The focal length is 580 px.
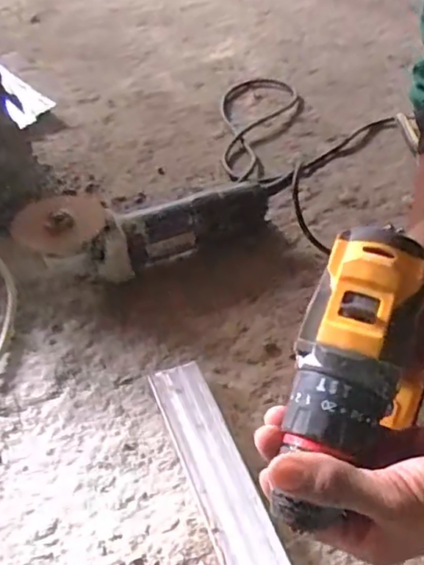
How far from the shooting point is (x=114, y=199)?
2.598 ft

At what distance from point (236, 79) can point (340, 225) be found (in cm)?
38.9

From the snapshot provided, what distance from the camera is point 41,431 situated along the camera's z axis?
53.2cm

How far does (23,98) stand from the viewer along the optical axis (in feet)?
3.128

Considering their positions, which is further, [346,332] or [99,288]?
[99,288]

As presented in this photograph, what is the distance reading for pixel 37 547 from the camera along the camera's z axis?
1.470 ft

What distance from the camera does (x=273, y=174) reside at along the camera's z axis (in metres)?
0.779

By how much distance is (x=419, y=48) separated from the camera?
1.062 meters

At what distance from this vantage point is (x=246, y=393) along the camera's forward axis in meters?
0.539

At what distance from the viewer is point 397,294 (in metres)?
0.272

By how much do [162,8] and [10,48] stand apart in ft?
0.948

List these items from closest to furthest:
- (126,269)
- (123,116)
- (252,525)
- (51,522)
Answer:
(252,525) < (51,522) < (126,269) < (123,116)

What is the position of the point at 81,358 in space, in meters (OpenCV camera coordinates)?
(-0.126, 0.080, 0.595)

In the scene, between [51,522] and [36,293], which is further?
[36,293]

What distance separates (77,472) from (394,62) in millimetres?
867

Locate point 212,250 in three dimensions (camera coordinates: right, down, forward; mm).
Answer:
(3, -31, 665)

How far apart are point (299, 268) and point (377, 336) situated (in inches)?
15.71

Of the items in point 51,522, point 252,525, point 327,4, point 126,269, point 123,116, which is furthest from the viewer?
point 327,4

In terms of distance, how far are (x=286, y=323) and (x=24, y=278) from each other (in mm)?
290

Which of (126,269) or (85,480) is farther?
(126,269)

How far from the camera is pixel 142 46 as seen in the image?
43.99 inches

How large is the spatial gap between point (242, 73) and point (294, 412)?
824mm

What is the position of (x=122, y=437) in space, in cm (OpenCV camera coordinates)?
(-7.8, 14.0, 51.6)
